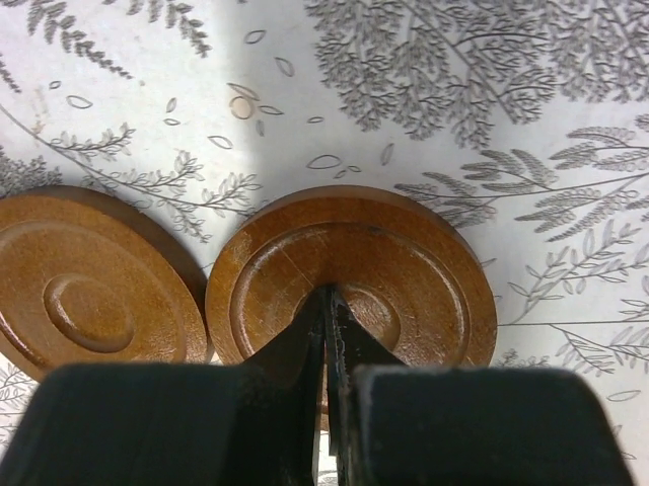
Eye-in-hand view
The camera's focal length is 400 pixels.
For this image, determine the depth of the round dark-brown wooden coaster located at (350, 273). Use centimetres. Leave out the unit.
14.3
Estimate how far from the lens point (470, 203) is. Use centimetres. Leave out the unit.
13.2
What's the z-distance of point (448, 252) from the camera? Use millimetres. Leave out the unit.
134
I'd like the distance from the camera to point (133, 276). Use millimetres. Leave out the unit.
153
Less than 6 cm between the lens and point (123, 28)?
No
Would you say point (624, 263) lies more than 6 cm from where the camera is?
Yes
